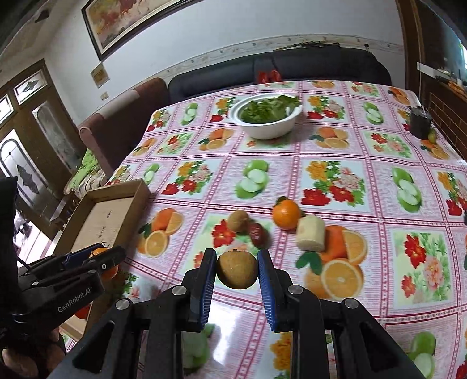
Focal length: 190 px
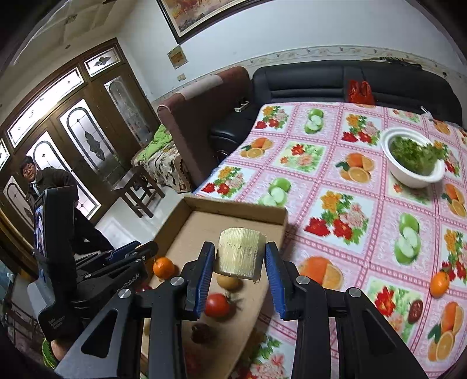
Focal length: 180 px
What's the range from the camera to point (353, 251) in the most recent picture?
202 mm
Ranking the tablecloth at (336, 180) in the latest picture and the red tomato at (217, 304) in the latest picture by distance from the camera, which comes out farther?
the tablecloth
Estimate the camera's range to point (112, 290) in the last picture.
97 mm
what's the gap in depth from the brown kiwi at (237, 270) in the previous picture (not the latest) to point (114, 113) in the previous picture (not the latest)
1077 mm
